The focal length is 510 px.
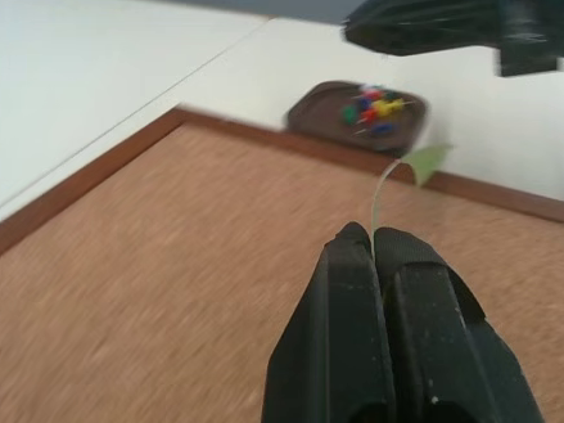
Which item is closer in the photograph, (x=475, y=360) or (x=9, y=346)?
(x=475, y=360)

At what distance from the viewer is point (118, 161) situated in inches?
12.19

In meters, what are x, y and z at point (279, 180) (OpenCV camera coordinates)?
(-0.001, -0.017, 0.287)

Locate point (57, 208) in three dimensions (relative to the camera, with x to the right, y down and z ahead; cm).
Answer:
(-11.6, -0.1, 27.3)

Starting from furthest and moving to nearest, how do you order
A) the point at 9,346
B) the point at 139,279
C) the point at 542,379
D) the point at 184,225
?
the point at 184,225, the point at 139,279, the point at 9,346, the point at 542,379

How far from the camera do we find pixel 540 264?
22.3 cm

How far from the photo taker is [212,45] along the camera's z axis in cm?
46.5

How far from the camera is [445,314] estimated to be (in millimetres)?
65

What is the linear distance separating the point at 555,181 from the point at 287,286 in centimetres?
17.0

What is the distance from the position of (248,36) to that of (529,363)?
0.394 m

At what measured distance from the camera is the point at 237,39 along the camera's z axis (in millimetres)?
476

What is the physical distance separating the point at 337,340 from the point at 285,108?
0.305 metres

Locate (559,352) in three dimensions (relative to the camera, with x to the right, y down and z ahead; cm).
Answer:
(10.7, 5.5, 18.5)

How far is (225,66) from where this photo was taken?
1.386 feet

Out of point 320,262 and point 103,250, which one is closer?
point 320,262

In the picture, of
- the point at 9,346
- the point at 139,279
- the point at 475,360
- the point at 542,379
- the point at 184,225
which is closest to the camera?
the point at 475,360

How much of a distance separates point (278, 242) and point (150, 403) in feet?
0.306

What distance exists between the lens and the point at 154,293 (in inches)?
8.79

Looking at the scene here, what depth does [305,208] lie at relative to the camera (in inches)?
10.45

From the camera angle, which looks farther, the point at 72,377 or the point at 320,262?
the point at 72,377

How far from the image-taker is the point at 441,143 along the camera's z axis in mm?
314

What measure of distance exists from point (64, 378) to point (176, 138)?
176 millimetres

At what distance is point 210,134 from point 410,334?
28.5 centimetres
